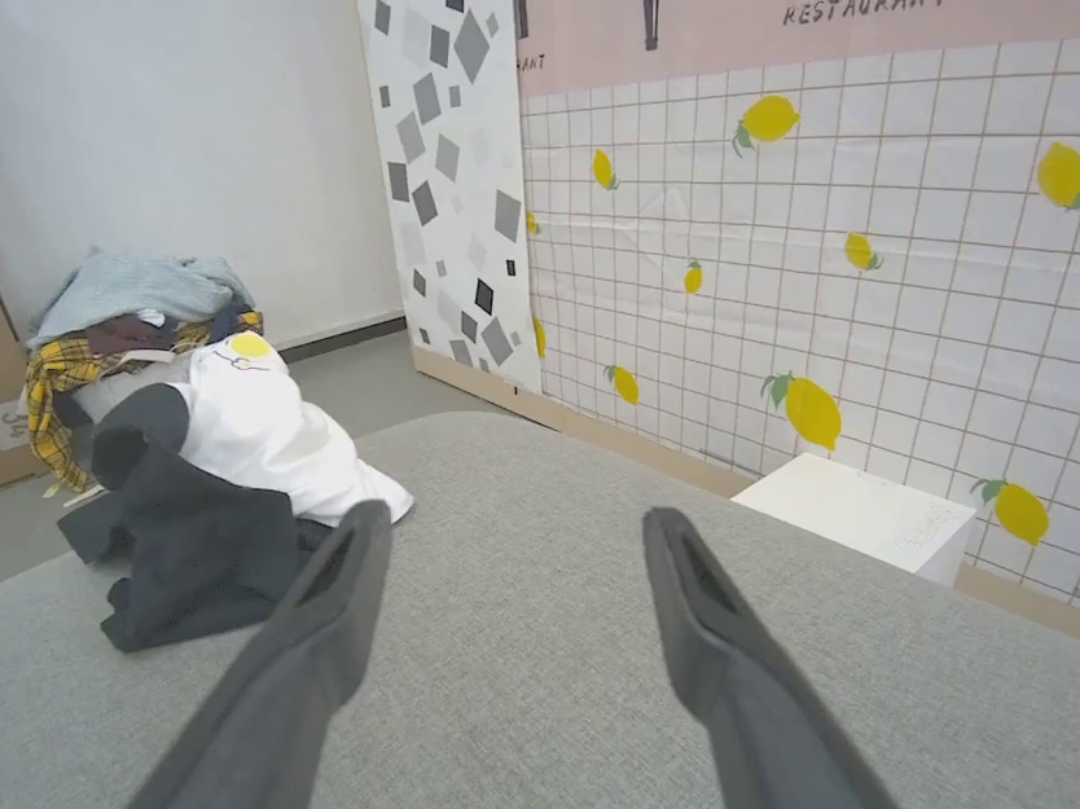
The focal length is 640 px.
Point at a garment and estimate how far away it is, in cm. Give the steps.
Location: (192, 289)
Endpoints: (52, 303), (233, 273)
Apparent size = √((233 − 52)² + (303 − 273)²) = 183 px
Real size ≈ 38.9 cm
Distance from the camera = focal length × real size ÷ apparent size = 640 × 38.9 ÷ 183 = 136.0 cm
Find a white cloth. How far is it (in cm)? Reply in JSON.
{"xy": [267, 442], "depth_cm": 35.8}
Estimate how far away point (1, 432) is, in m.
1.439
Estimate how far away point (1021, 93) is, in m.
0.584
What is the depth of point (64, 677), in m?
0.322
